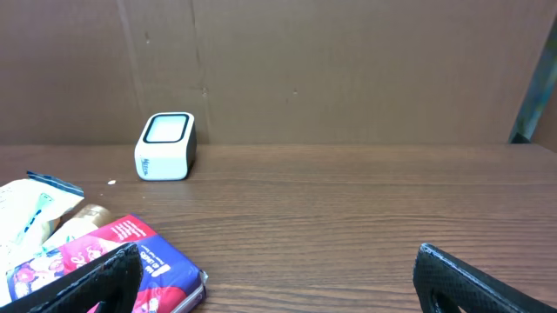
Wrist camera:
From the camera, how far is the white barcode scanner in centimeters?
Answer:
49.4 cm.
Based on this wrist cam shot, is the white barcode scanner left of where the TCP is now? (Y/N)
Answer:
Y.
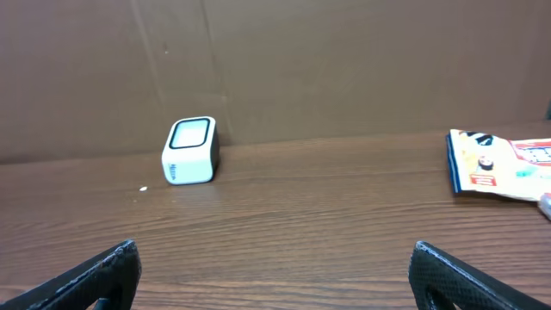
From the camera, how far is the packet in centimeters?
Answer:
37.1 cm.
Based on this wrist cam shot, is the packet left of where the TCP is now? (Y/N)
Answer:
N.
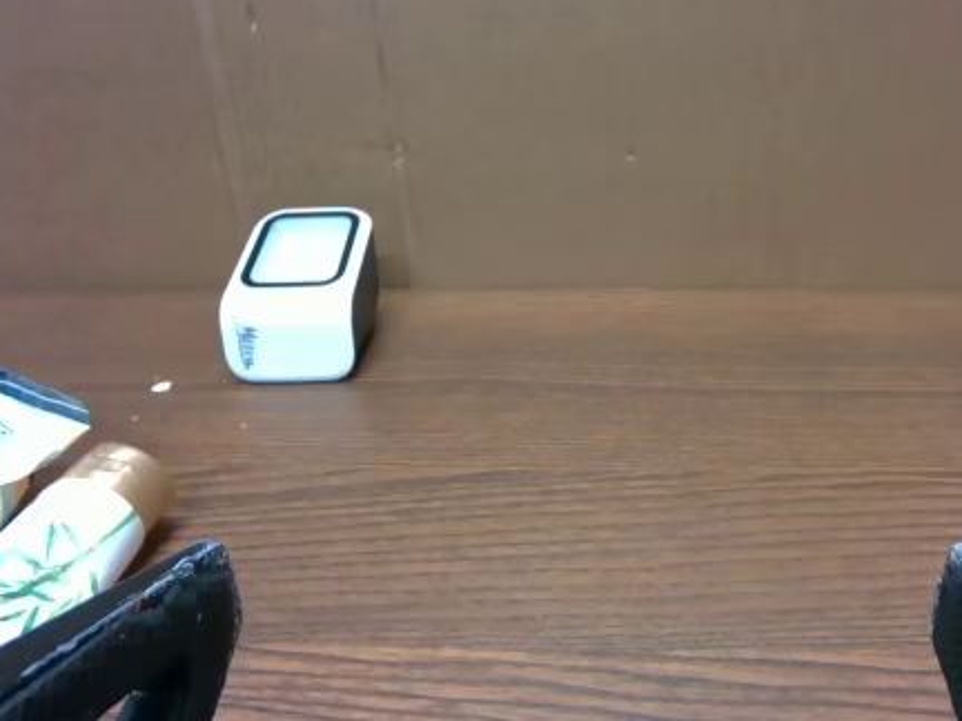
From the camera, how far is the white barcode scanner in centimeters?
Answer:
49.5 cm.
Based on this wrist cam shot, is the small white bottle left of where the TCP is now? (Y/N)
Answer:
Y.
